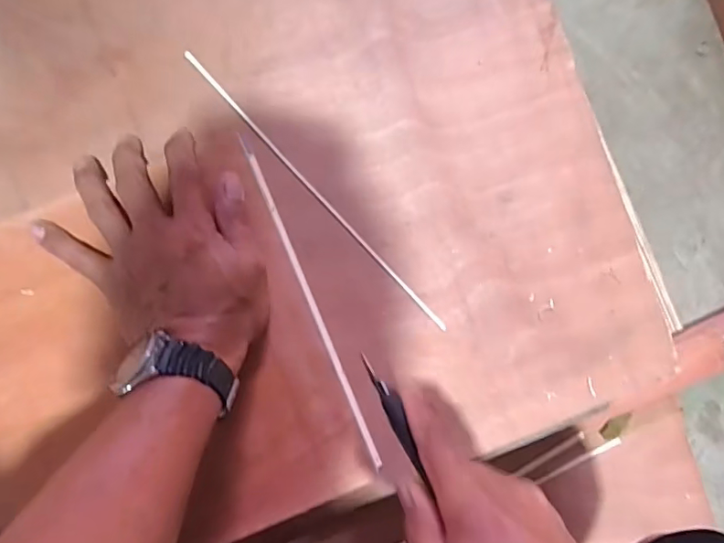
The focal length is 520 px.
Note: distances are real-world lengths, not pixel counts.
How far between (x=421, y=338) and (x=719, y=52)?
0.537m

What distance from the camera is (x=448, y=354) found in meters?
0.408

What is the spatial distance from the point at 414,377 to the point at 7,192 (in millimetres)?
334

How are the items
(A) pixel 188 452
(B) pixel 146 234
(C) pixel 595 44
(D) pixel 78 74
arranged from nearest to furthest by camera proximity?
(A) pixel 188 452
(B) pixel 146 234
(D) pixel 78 74
(C) pixel 595 44

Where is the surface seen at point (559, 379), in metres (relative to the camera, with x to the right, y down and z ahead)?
(0.159, 0.087, 0.414)

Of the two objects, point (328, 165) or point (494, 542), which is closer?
point (494, 542)

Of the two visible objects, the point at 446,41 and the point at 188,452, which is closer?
the point at 188,452

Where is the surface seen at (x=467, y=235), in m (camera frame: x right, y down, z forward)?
(0.083, -0.028, 0.403)

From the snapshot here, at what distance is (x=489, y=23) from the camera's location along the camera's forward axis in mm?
397

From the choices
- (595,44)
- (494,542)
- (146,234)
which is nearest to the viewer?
(494,542)

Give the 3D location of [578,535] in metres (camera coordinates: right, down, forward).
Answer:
(0.247, 0.301, 0.588)

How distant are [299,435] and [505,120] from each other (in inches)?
11.29

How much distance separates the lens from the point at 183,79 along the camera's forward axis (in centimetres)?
38.3

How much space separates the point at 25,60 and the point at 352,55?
23.9 cm

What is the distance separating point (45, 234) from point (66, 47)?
5.48 inches

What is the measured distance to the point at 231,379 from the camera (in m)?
0.335

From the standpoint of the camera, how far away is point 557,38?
1.325 feet

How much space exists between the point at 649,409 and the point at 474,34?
45.1cm

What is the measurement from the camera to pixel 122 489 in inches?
9.75

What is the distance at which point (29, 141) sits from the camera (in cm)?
37.9

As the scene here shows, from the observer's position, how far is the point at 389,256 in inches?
15.72

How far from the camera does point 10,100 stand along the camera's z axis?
14.83 inches

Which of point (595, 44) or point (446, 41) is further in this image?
point (595, 44)
